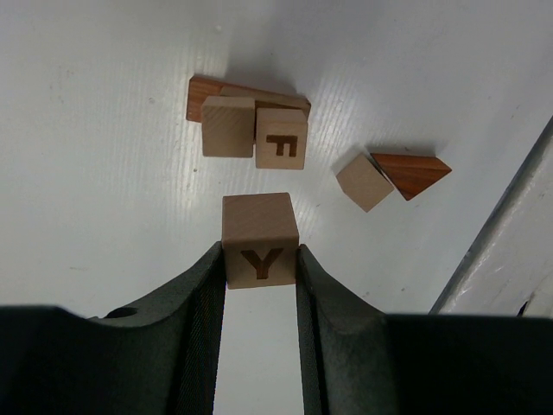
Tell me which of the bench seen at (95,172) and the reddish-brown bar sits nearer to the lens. the reddish-brown bar
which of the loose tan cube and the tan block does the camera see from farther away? the loose tan cube
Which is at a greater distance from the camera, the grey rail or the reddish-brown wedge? the grey rail
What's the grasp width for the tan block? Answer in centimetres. 3.0 cm
